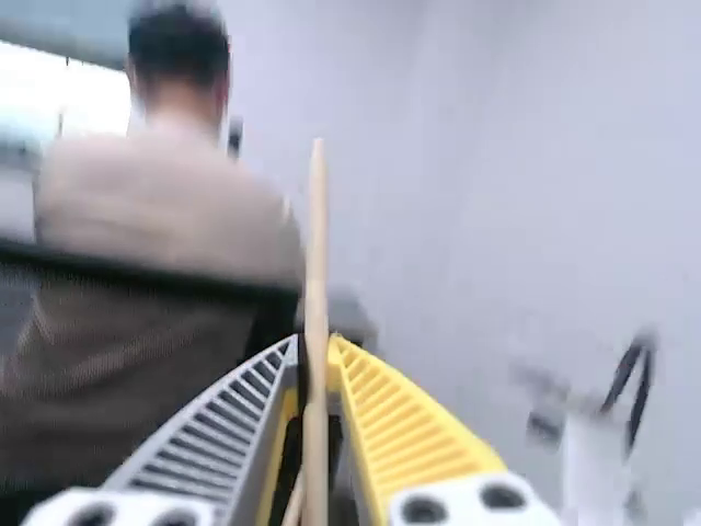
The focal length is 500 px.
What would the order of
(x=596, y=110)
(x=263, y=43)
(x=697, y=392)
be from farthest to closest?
(x=263, y=43), (x=596, y=110), (x=697, y=392)

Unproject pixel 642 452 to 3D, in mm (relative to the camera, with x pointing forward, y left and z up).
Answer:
(830, -506, -325)

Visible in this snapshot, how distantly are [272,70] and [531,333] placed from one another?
57.17 inches

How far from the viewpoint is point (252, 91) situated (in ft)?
6.554

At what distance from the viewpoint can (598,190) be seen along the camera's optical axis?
1.032m

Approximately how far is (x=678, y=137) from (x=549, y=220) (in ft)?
1.077

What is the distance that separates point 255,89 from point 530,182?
1.209 meters

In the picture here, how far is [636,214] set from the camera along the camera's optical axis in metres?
0.929

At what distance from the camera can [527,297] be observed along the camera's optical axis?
117.8cm

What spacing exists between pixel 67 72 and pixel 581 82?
2.227 meters

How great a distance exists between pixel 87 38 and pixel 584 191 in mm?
2270

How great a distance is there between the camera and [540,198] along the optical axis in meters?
1.198

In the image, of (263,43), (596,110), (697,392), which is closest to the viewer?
(697,392)

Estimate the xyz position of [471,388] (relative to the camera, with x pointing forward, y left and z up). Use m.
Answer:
(1.340, -0.357, -0.354)

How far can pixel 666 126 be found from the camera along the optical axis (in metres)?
0.904

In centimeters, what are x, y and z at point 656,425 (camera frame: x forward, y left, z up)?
(81.4, -52.0, -27.6)

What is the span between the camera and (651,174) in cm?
91.6

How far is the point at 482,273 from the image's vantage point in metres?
1.369

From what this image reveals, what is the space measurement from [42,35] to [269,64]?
1150mm

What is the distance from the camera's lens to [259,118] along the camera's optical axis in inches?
78.54

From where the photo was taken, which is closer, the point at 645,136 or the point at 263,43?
the point at 645,136

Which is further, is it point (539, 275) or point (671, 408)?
point (539, 275)

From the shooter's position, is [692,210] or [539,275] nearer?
[692,210]
